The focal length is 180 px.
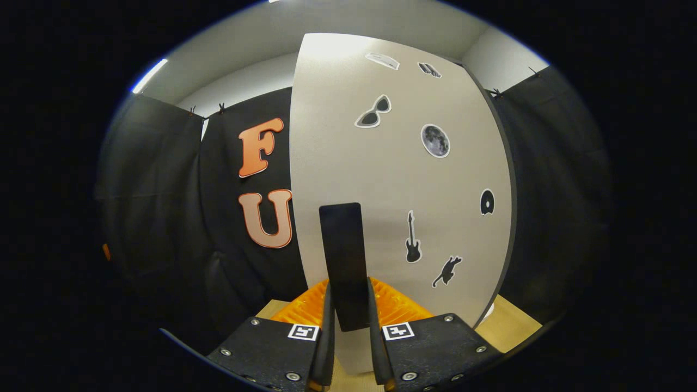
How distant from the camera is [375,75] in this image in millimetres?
149

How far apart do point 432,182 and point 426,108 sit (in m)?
0.098

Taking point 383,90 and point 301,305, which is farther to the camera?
point 383,90

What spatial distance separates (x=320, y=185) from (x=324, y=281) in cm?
9.6

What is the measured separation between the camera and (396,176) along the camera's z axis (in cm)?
15.8

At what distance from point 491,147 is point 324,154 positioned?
0.222 m

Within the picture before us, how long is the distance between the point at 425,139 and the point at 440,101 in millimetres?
75

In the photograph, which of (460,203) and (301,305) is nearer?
(301,305)

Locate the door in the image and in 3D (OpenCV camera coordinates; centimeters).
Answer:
(392, 179), at (4.0, -2.1, 15.8)

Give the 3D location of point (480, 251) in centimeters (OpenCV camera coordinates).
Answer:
(17.1, 7.6, 17.3)

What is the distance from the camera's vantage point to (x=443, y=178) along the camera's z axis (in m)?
0.167

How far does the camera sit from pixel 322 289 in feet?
0.410

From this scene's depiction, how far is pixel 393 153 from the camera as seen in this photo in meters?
0.157

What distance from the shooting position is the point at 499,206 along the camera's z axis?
0.562 ft

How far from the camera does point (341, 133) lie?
0.484ft

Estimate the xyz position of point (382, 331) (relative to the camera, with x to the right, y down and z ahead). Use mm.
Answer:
(16, 74, 62)

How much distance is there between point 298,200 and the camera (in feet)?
0.466
